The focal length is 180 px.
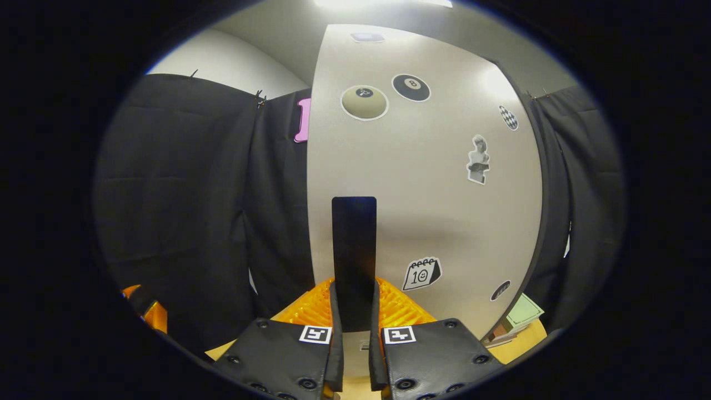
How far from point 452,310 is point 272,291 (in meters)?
0.841

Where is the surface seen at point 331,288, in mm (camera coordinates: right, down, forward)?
(-18, 71, 117)

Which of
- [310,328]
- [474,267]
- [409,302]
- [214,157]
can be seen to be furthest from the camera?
[214,157]

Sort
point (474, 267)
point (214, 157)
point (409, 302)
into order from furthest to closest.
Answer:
point (214, 157) > point (474, 267) > point (409, 302)

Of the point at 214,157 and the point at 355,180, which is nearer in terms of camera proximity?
the point at 355,180

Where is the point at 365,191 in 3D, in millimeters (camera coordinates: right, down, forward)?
(8, -13, 162)

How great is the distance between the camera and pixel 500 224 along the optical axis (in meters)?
0.187

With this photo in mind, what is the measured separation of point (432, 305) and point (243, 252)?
0.792 m

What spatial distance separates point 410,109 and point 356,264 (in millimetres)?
187

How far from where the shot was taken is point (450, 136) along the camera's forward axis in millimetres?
174

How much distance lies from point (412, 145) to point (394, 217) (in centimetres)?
8.5

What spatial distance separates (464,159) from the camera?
0.587 feet

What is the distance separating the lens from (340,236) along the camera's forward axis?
0.402ft

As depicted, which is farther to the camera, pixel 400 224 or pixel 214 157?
pixel 214 157

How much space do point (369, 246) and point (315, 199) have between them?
0.222ft

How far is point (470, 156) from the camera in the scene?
0.182 m

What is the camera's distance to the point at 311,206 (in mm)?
154

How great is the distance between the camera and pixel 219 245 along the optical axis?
572mm

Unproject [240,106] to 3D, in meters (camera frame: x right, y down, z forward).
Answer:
(-0.570, -0.546, 0.605)

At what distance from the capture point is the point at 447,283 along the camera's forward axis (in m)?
0.179

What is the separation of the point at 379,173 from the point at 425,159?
5.4 cm

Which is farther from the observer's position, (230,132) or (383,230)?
(230,132)

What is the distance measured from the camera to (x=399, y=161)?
16.5cm
